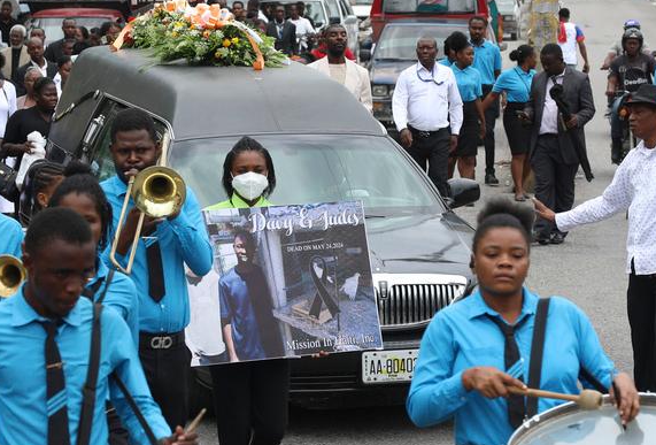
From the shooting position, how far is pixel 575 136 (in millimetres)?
14985

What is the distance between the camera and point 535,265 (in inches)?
561

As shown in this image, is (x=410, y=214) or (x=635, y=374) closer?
(x=635, y=374)

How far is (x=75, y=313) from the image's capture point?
4.41 m

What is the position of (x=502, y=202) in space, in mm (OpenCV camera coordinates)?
(567, -63, 5061)

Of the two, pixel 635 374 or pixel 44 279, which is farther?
pixel 635 374

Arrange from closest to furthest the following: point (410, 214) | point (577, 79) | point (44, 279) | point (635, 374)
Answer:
1. point (44, 279)
2. point (635, 374)
3. point (410, 214)
4. point (577, 79)

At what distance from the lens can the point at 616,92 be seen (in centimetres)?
2012

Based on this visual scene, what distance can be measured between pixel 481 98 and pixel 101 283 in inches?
509

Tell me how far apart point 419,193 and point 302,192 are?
3.12ft

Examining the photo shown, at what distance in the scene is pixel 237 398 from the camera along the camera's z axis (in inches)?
277

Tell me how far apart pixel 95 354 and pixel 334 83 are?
6.49m

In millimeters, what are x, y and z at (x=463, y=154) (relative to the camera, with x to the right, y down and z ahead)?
(1484, -742, 17060)

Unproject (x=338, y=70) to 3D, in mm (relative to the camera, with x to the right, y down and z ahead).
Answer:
(100, -1483, 15216)

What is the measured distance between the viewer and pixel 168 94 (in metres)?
10.3

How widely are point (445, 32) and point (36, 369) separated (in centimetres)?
1970

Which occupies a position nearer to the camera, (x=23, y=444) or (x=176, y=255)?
(x=23, y=444)

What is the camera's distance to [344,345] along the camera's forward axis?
25.0 feet

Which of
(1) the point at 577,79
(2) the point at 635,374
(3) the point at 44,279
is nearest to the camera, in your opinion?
(3) the point at 44,279

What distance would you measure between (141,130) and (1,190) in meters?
4.40

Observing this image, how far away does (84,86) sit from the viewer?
12.1 meters

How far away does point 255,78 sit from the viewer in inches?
415

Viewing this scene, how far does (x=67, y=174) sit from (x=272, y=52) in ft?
15.1
